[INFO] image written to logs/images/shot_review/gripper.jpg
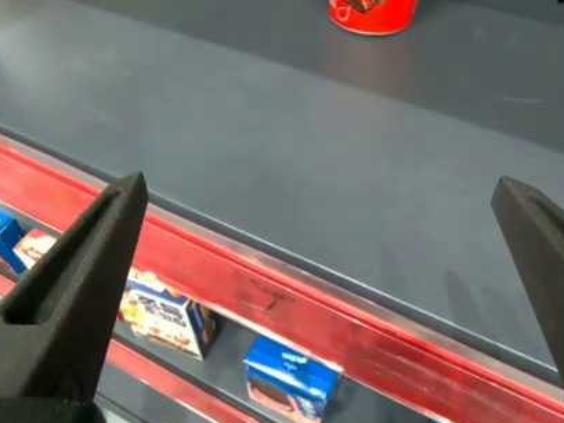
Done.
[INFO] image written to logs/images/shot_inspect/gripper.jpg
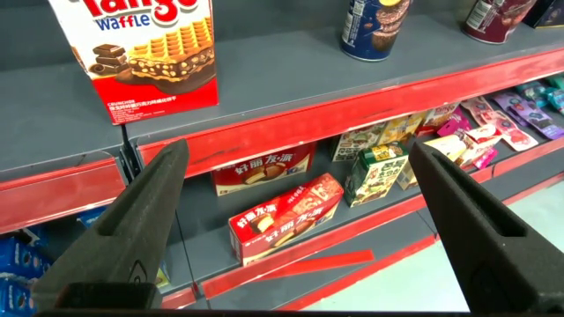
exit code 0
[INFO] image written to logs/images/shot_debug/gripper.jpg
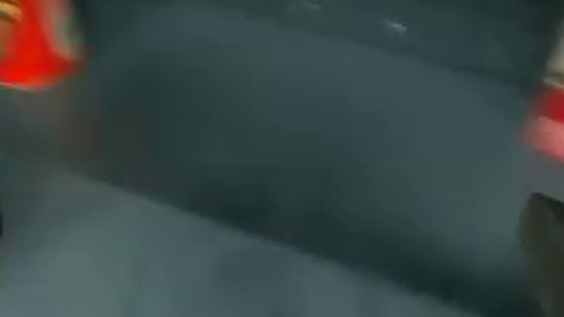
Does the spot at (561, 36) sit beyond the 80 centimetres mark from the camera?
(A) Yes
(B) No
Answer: B
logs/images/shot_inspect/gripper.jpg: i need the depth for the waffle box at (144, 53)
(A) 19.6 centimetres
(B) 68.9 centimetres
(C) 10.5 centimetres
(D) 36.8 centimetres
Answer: A
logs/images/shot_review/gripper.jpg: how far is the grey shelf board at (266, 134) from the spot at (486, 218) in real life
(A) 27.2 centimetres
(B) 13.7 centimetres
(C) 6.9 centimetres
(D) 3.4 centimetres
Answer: B
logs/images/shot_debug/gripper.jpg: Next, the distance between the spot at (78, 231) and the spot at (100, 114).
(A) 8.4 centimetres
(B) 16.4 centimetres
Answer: A
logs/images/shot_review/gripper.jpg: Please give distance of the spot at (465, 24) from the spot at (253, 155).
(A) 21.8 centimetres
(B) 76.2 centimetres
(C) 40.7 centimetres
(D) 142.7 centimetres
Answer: A
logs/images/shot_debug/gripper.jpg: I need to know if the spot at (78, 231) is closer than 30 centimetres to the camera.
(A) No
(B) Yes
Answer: A
